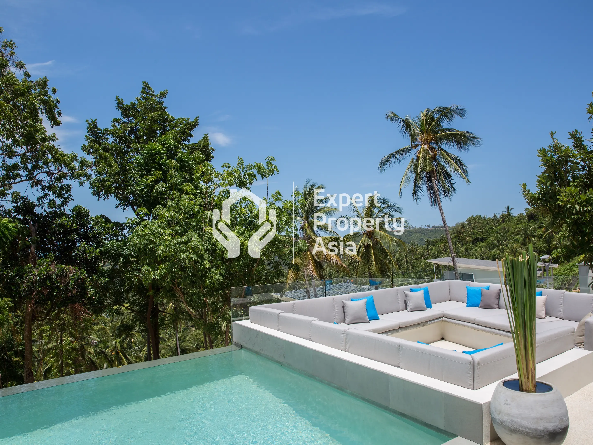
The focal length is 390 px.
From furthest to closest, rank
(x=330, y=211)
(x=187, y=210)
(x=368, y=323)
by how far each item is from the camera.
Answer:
(x=330, y=211) > (x=187, y=210) > (x=368, y=323)

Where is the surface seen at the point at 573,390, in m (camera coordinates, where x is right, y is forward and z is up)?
(2.21, 3.03, -1.33)

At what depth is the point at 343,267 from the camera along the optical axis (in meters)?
13.7

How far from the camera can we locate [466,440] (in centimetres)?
241

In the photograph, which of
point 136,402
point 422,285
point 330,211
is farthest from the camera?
point 330,211

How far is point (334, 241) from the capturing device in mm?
14097

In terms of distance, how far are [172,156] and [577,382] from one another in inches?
412

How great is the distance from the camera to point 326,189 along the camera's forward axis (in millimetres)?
14917

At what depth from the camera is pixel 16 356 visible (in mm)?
12790

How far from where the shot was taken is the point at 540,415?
83.0 inches

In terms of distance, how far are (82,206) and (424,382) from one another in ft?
32.6

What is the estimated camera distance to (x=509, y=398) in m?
2.21

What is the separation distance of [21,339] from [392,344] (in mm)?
10412

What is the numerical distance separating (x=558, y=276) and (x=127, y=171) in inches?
438

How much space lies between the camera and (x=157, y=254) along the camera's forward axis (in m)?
8.46

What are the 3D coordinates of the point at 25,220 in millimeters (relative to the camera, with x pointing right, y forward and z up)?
(-6418, 9421, 46)

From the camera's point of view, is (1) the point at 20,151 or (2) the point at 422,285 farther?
(1) the point at 20,151

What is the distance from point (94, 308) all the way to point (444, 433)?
1007 cm

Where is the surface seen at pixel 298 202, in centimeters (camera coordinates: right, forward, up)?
(6, 989, 50)

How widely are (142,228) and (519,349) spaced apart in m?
8.01

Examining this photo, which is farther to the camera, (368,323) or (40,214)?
(40,214)

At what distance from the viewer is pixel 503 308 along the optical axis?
18.2ft

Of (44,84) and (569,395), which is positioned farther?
(44,84)
